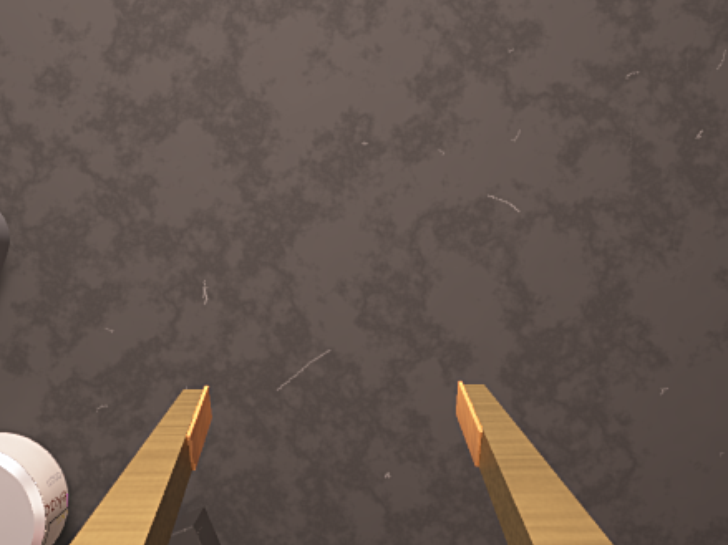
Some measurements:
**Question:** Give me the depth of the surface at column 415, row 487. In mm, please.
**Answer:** 332 mm

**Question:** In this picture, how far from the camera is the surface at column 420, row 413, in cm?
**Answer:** 33.2 cm

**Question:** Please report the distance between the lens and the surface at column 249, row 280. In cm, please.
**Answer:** 32.7 cm

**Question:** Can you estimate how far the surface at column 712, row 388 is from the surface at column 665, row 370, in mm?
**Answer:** 30 mm

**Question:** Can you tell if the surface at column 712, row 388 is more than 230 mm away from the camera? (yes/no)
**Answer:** yes

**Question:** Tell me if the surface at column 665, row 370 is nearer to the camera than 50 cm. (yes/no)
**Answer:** yes

